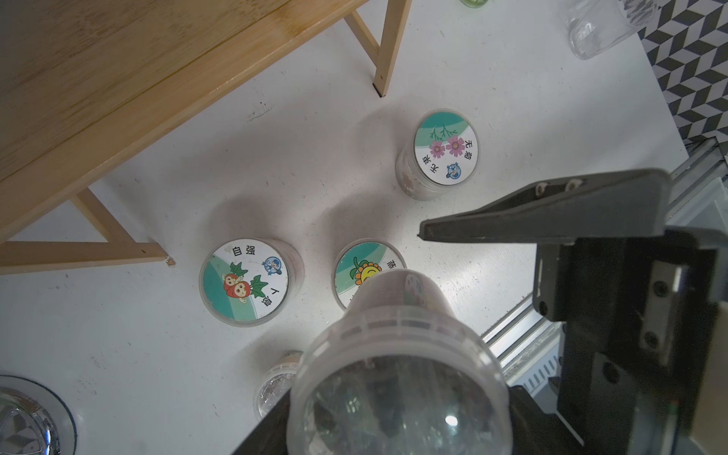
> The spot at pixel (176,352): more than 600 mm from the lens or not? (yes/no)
No.
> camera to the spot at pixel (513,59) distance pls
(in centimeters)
About 39.2 cm.
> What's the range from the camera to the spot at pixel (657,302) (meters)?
Close to 0.099 m.
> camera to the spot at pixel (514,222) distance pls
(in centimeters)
Looks like 9.6 cm.
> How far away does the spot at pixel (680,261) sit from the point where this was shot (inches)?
Roughly 3.7 in.
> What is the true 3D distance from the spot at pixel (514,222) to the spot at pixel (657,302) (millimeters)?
64 mm or so.
